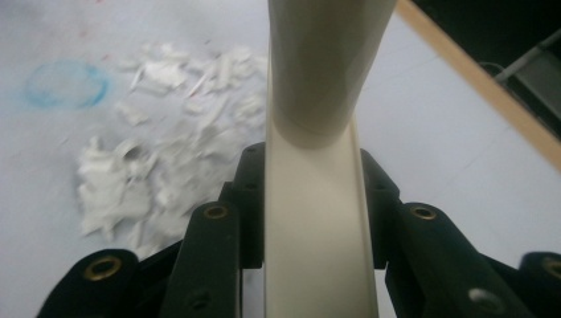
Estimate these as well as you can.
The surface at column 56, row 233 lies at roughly 15.8 centimeters from the camera.
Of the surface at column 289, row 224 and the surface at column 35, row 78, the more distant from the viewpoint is the surface at column 35, row 78.
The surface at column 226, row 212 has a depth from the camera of 7.2 centimeters.
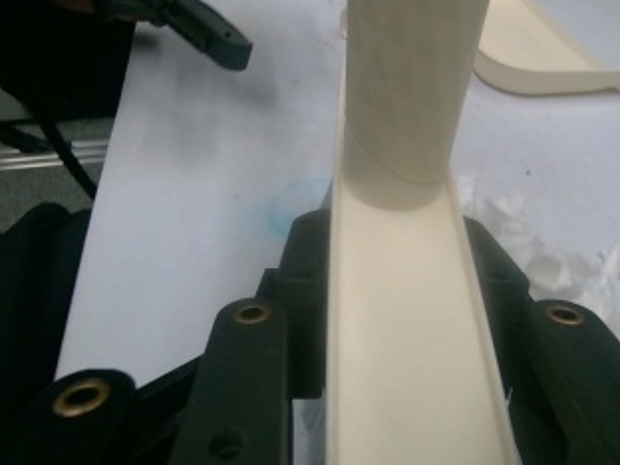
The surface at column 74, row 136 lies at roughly 135.8 centimeters from the camera.
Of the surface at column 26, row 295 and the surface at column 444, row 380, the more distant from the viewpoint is the surface at column 26, row 295.
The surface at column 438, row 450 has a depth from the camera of 6.0 centimeters.
